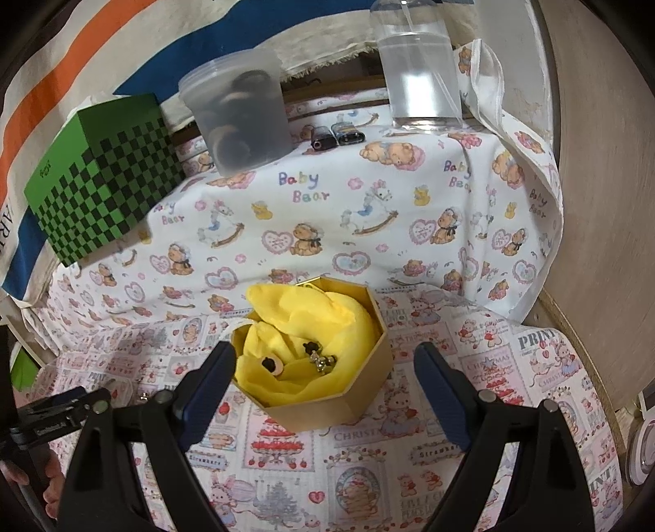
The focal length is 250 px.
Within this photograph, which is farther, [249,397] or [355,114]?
[355,114]

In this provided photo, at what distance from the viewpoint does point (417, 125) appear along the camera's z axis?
0.641ft

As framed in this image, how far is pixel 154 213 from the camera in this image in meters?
0.19

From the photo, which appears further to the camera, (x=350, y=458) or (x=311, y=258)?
(x=311, y=258)

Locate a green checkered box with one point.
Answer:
(102, 180)

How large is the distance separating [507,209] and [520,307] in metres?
0.14

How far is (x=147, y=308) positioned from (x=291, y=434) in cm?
24.9

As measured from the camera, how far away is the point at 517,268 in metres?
0.24

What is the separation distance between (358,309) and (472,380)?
109 millimetres

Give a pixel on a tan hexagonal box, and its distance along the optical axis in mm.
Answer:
(360, 393), 142 mm

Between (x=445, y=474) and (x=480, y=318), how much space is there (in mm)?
141

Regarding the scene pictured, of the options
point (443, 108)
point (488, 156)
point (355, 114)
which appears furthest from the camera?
point (355, 114)

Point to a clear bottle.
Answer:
(422,77)

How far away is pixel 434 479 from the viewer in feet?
0.35

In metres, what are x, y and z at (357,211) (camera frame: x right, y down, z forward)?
(0.025, -0.052, 0.193)

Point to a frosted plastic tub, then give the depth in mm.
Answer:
[242,118], 167 mm

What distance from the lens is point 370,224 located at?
0.660ft

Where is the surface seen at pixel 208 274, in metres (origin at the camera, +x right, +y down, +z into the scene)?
(-0.120, -0.002, 0.237)

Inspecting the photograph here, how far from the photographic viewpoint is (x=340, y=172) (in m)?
0.18

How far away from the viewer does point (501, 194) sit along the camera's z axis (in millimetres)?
181

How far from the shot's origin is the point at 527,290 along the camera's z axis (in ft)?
0.78
